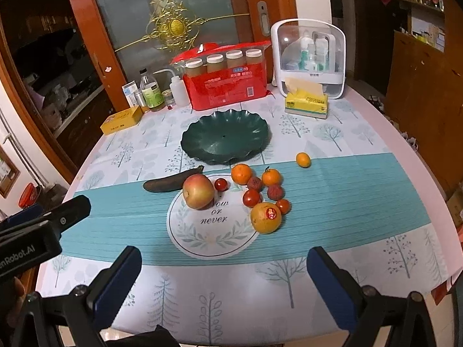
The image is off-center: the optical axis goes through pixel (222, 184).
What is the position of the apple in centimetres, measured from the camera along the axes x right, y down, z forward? (-5.0, 0.0, 36.9)
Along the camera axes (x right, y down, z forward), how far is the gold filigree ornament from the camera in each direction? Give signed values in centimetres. (-20.2, -66.6, 57.2)
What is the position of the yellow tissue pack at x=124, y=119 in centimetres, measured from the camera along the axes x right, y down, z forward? (-40.8, -29.0, 70.8)
